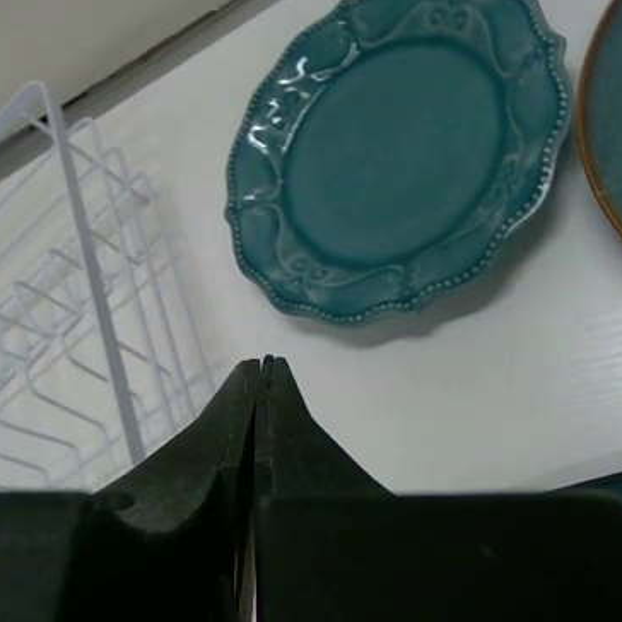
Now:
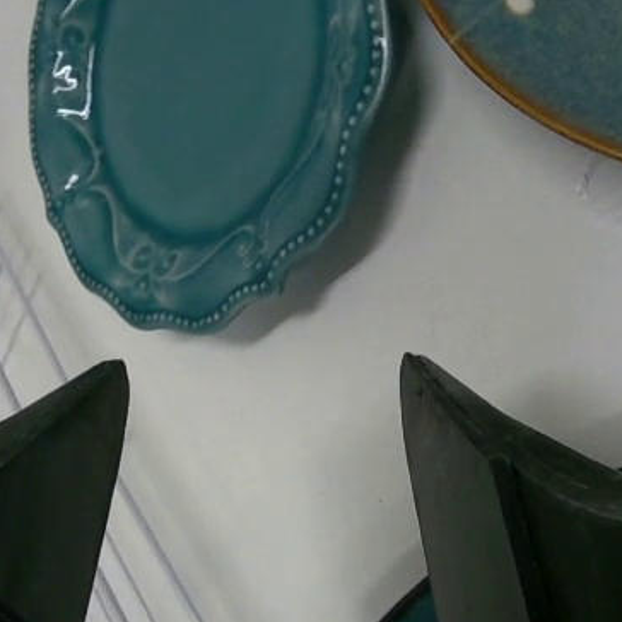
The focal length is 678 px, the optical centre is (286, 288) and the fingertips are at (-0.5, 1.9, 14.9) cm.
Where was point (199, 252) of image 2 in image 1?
[348, 273]
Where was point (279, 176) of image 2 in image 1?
[432, 241]
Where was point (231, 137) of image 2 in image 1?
[401, 205]
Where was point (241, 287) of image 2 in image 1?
[387, 303]
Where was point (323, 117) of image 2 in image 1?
[486, 212]
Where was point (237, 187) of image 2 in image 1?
[395, 239]
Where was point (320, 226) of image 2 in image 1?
[465, 278]
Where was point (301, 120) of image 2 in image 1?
[463, 210]
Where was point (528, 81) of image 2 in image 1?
out of view
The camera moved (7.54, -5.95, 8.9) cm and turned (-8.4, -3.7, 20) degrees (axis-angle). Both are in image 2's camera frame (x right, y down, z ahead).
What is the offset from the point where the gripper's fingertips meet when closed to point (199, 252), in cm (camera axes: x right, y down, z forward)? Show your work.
Same point in image 1: (348, 273)
Lens distortion: small
With the camera's turn undone = (348, 273) rotated by (8.4, 3.7, -20) degrees = (366, 145)
Shift in x = 366 − 199 = 167 px
Pixels from centre = 366 − 286 = 80 px
Depth = (focal length × move right − pixels from centre × move ahead) ÷ shift = (678 × 7.54 − 80 × 8.9) ÷ 167 = (5112.12 − 712) ÷ 167 = 4400.12 ÷ 167 = 26.3 cm
Right of the camera = (x − centre x) × depth ÷ focal length = (199 − 286) × 26.3 ÷ 678 = -3.4 cm
Down from the camera = (y − centre y) × depth ÷ focal length = (252 − 288) × 26.3 ÷ 678 = -1.4 cm
From the fingertips = (right, down, depth) − fingertips = (-3.4, -1.4, 26.3) − (-0.5, 1.9, 14.9) = (-2.9, -3.3, 11.4) cm
Would closing now pinch that exact spot? no
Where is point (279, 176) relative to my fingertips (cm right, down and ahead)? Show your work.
Same point in image 1: (432, 241)
Lens distortion: small
With the camera's turn undone = (432, 241) rotated by (8.4, 3.7, -20) degrees = (438, 82)
Shift in x = 438 − 279 = 159 px
Pixels from centre = 438 − 286 = 152 px
Depth = (focal length × move right − pixels from centre × move ahead) ÷ shift = (678 × 7.54 − 152 × 8.9) ÷ 159 = (5112.12 − 1352.8) ÷ 159 = 3759.32 ÷ 159 = 23.6 cm
Right of the camera = (x − centre x) × depth ÷ focal length = (279 − 286) × 23.6 ÷ 678 = -0.2 cm
Down from the camera = (y − centre y) × depth ÷ focal length = (176 − 288) × 23.6 ÷ 678 = -3.9 cm
From the fingertips = (right, down, depth) − fingertips = (-0.2, -3.9, 23.6) − (-0.5, 1.9, 14.9) = (0.3, -5.8, 8.7) cm
Would closing now pinch that exact spot? no
